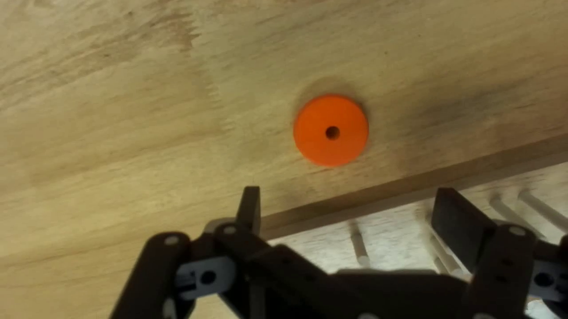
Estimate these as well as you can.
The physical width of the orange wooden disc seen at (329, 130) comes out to 0.04 m.
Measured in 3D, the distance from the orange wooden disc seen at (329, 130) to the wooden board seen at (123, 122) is 0.11 m.
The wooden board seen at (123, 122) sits 0.17 m from the camera.
